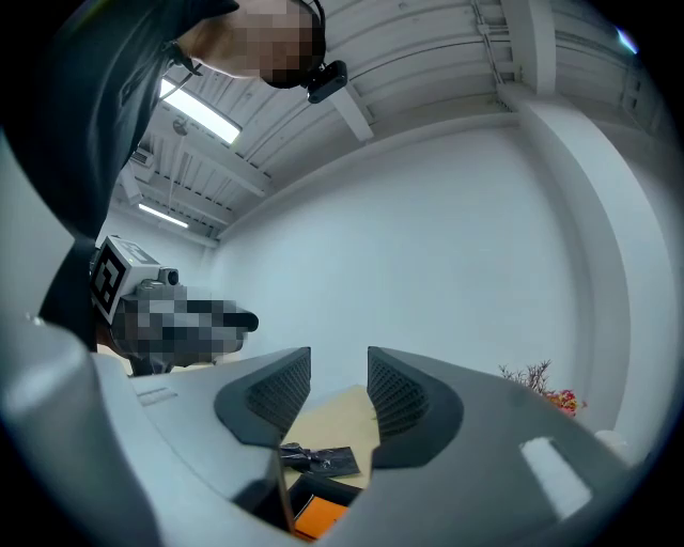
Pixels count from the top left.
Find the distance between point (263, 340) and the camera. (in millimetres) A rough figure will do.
1508 millimetres
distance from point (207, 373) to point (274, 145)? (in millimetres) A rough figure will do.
2342 millimetres
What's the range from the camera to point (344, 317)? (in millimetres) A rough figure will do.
1052 millimetres
